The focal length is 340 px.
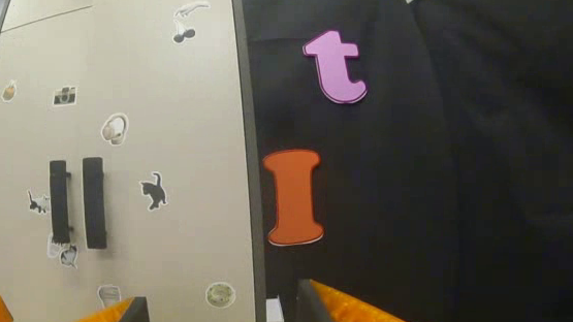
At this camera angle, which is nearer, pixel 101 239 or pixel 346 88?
pixel 101 239

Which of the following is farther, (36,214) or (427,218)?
(427,218)

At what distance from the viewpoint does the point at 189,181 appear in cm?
45.1

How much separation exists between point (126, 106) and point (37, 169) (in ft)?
0.660

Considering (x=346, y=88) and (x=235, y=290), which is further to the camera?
(x=346, y=88)

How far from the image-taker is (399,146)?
40.21 inches

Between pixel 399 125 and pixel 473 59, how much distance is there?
37.1 centimetres

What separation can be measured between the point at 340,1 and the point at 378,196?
792mm

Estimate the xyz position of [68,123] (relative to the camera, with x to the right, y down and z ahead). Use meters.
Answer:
(-0.348, -0.070, 0.445)

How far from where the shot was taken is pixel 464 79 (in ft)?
3.170

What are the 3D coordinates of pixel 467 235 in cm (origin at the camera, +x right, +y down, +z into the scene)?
(61.8, 27.6, 96.4)

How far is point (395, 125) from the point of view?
3.378ft

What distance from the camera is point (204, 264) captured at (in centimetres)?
43.8

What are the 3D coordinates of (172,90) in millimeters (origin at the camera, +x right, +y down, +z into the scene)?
(-169, -122, 467)

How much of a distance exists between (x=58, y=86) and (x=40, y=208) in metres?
0.245

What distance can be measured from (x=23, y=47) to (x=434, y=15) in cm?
128.5

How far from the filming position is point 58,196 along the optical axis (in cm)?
40.7

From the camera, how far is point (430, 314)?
967mm

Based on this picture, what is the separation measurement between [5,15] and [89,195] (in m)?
0.546

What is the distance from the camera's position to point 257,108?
1.006 meters

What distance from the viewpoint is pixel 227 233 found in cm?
44.7
